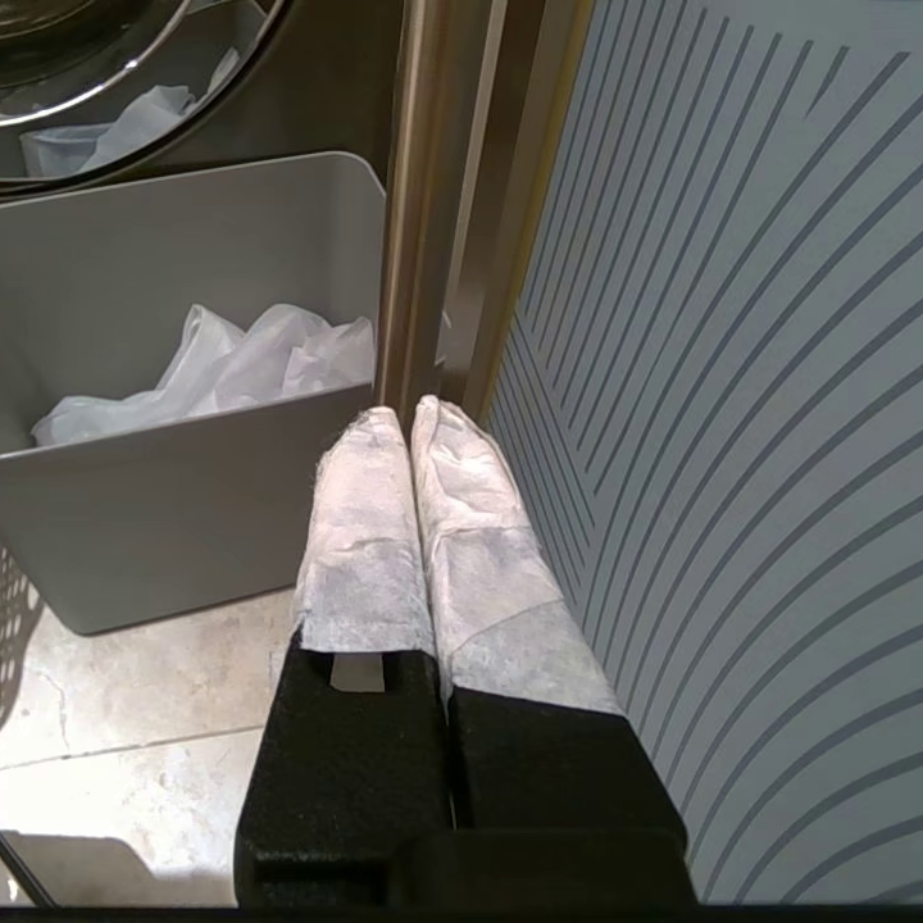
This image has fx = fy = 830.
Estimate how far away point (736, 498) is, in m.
0.238
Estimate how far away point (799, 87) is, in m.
0.195
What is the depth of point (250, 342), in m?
0.776
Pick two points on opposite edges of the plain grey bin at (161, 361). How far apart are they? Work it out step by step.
Physical size ≈ 36.8 cm
Edge pixels: (133, 184), (201, 605)
Size in pixels = √((201 - 133)² + (605 - 184)²) = 426 px
